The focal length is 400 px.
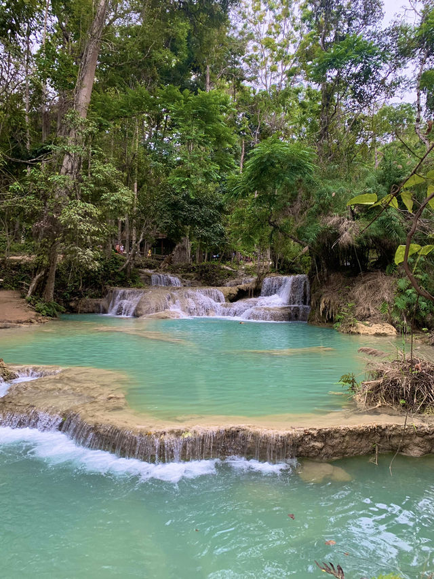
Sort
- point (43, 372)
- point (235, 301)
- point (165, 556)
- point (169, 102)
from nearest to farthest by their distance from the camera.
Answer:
point (165, 556)
point (43, 372)
point (169, 102)
point (235, 301)

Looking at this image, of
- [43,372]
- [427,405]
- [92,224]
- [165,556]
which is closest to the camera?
[165,556]

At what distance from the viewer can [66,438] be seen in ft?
14.1

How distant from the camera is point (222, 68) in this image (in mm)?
24125

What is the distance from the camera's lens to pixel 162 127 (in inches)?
861

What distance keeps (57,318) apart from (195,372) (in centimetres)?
976

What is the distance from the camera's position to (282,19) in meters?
21.1

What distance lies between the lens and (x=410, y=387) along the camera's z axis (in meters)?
4.43

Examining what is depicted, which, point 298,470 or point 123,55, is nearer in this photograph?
point 298,470

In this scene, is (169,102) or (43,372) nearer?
(43,372)

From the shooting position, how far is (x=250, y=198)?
51.5 feet

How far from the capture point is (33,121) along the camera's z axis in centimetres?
1622

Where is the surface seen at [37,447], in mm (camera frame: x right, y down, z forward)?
(-1854, 1633, 4086)

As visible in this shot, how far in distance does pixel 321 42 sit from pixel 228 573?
69.1 ft

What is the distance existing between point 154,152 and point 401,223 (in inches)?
424

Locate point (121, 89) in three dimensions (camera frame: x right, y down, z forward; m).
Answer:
(-4.46, -9.36, 18.50)

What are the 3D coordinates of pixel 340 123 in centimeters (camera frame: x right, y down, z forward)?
(547, -736, 1758)

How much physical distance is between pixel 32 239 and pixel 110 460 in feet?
46.0

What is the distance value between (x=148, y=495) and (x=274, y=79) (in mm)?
24221

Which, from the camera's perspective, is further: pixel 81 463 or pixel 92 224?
pixel 92 224

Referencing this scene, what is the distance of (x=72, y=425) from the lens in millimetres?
4328

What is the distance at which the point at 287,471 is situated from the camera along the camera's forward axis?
3559 millimetres

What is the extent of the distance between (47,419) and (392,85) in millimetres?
18474
